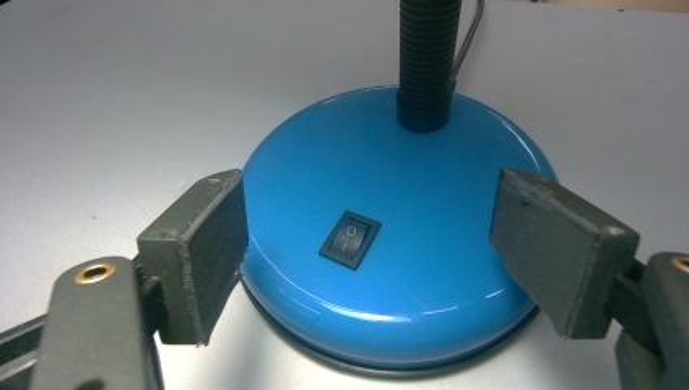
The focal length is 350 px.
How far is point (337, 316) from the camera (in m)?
0.114
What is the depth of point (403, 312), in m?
0.112
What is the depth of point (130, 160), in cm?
20.6
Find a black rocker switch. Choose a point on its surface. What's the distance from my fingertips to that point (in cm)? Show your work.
Where the fingertips would meet: at (371, 215), depth ≈ 11.2 cm
Black rocker switch: at (350, 239), depth ≈ 12.7 cm
Ahead = object depth - fingertip depth = 12.7 - 11.2 = 1.5 cm
Right of the fingertips ≈ -0.7 cm
Down from the fingertips ≈ 1.0 cm
Total distance = √(ahead² + right² + down²) = √(1.5² + (-0.7)² + 1.0²) = 1.9 cm
